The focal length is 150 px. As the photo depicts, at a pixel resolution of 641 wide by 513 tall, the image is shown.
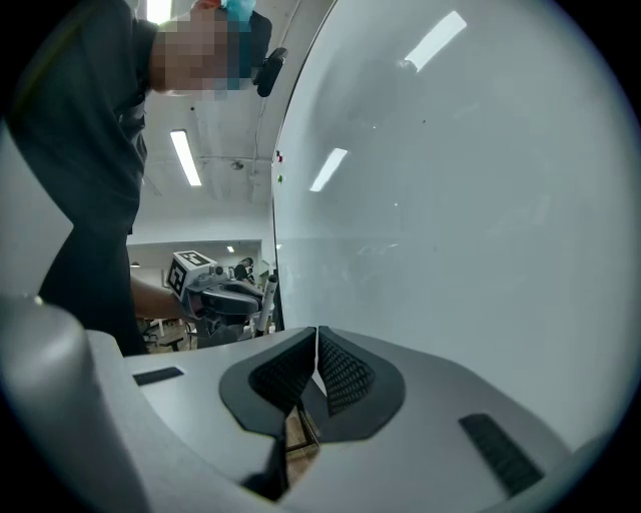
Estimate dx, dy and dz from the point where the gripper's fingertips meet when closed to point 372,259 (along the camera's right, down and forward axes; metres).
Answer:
(0.054, -0.049, 0.028)

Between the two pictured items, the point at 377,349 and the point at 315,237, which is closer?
the point at 377,349

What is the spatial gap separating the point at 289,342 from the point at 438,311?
9.3 cm

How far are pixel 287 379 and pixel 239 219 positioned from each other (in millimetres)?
3804

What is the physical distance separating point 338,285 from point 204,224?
3722 millimetres

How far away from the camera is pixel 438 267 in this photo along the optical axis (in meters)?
0.080

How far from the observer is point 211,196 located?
8.976 feet

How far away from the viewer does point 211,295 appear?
0.211m

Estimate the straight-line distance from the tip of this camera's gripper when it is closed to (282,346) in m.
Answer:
0.037

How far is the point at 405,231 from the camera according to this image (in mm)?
101

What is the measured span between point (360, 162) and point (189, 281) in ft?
0.986

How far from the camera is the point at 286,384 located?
0.068 meters

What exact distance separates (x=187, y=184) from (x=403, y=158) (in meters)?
3.738

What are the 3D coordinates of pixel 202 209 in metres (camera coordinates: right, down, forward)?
(-2.586, -0.984, 2.757)

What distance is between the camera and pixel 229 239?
3134mm

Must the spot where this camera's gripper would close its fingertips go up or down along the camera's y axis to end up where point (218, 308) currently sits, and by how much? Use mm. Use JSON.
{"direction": "down", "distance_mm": 35}

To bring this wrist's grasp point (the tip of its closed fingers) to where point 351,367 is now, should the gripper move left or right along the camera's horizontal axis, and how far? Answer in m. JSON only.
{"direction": "right", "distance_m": 0.022}

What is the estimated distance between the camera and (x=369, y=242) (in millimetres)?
138

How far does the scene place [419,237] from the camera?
0.091 metres

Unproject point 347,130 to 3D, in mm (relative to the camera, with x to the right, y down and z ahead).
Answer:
(31, -148, 150)

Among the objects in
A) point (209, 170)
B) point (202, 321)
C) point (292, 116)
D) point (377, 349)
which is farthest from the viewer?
point (209, 170)

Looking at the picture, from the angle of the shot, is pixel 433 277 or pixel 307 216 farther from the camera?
pixel 307 216

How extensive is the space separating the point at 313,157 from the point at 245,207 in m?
3.679

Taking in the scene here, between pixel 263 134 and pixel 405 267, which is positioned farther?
pixel 263 134

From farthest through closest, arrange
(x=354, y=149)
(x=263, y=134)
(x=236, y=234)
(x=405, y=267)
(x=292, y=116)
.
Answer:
(x=236, y=234) > (x=263, y=134) > (x=292, y=116) > (x=354, y=149) > (x=405, y=267)

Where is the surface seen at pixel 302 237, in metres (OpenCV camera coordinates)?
(-0.037, -0.035, 0.314)

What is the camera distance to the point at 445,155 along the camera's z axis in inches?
2.59
